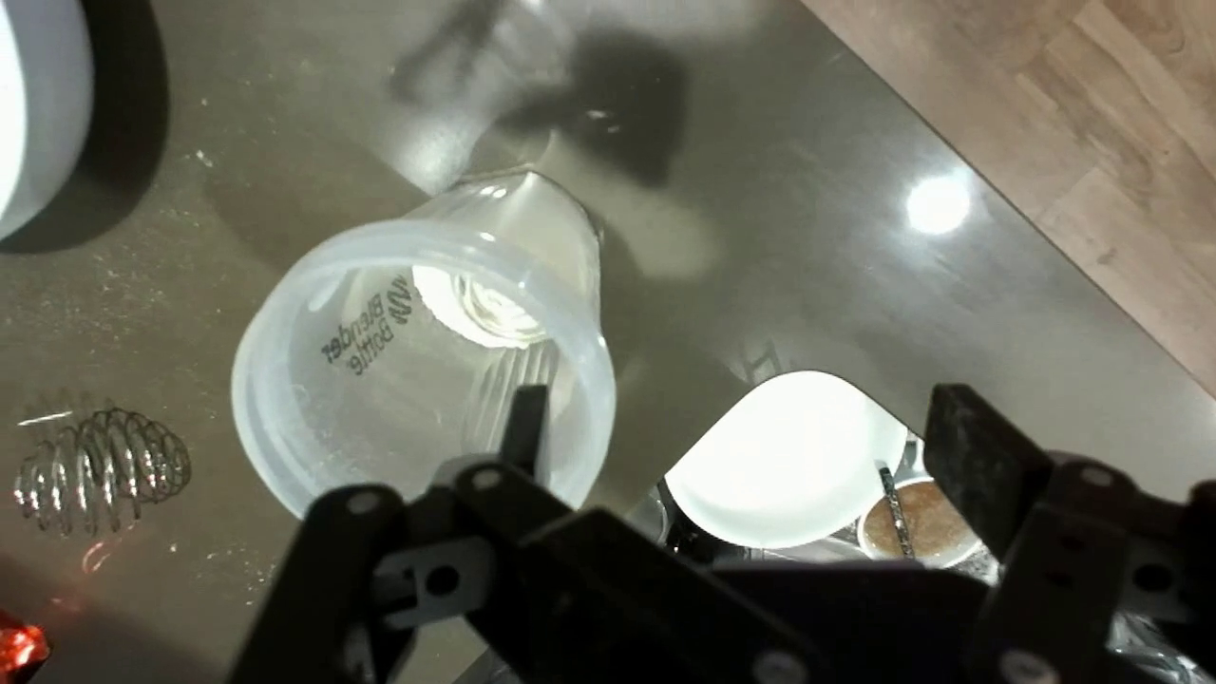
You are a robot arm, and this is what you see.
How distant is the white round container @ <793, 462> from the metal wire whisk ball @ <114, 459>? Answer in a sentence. They're about 38.9 centimetres apart.
